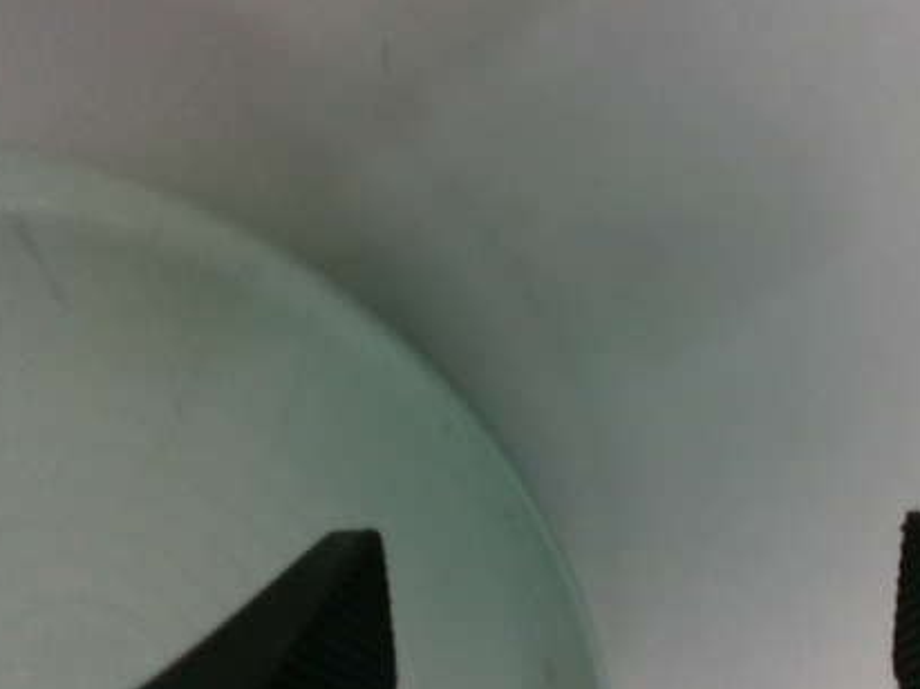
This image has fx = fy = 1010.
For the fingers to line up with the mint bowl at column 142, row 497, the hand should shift eighty-nine millimetres to the left.
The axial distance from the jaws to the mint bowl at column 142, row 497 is sixty millimetres.
